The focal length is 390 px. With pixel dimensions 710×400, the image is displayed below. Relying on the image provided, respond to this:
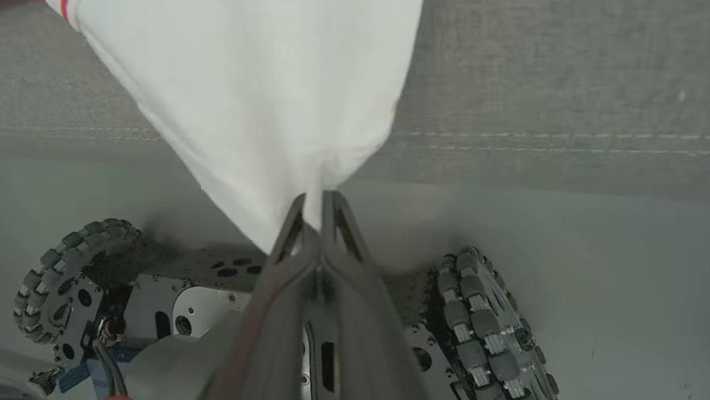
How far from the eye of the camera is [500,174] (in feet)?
0.496

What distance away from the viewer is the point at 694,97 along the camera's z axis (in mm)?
127

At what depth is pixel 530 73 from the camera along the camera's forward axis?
0.132 m

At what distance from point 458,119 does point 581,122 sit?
38 millimetres

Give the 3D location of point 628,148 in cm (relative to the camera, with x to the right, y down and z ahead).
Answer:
(8.9, -1.7, 13.8)

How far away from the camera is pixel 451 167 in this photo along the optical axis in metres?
0.153

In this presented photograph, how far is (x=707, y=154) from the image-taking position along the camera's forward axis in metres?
0.134

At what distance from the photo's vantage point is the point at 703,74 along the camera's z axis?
0.123 m

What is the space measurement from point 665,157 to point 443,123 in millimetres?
70

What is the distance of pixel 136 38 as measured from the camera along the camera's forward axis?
135mm

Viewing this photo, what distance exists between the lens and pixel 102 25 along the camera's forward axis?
136 millimetres

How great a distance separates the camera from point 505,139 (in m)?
0.145

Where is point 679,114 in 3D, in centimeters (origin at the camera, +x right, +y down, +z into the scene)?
(10.0, -2.7, 13.0)

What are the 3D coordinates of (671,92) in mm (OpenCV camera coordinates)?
(96, -33, 127)
